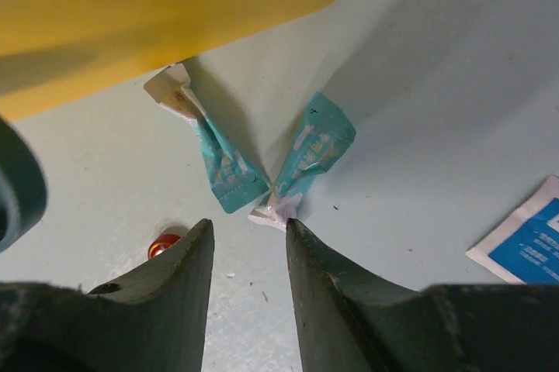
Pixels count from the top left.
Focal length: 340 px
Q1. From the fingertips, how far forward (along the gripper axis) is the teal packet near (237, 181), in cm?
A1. 2.2 cm.

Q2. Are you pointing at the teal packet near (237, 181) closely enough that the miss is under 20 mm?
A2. Yep.

